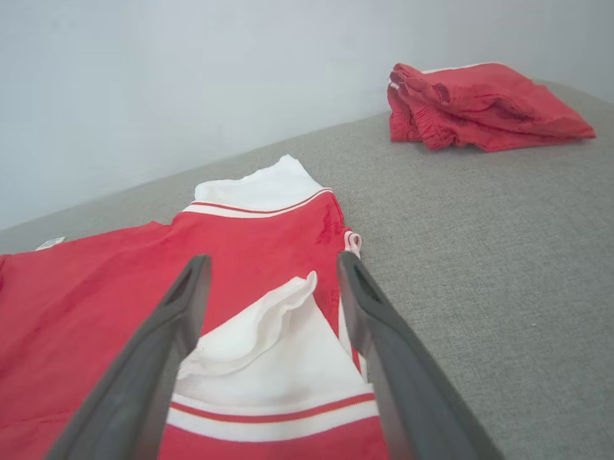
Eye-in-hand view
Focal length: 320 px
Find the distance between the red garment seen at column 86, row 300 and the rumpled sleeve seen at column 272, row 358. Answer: 0.208 m
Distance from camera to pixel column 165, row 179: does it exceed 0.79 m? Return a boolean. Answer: false
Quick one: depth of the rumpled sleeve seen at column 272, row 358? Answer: 0.177 m
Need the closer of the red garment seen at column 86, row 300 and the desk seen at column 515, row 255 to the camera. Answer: the desk
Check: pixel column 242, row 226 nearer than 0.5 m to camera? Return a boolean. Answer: true
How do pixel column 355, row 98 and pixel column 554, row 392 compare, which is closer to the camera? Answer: pixel column 554, row 392
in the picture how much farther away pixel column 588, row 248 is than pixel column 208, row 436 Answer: 0.049 m
